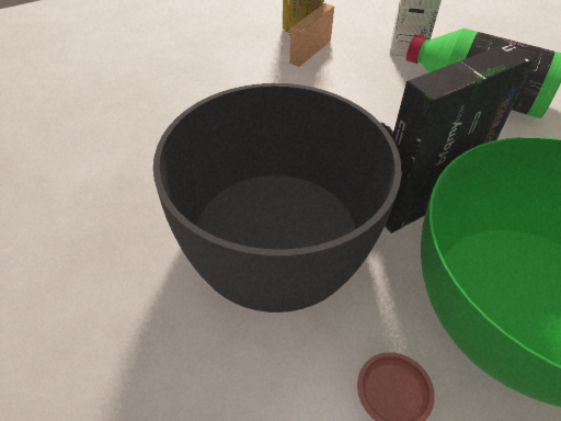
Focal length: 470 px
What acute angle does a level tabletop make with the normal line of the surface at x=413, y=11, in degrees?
0
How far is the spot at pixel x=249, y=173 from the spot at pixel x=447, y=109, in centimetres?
18.7
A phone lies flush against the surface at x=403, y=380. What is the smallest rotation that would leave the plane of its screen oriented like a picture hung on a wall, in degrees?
90
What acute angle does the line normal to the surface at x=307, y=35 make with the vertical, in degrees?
89
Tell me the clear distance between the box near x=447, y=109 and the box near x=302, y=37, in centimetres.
23.0
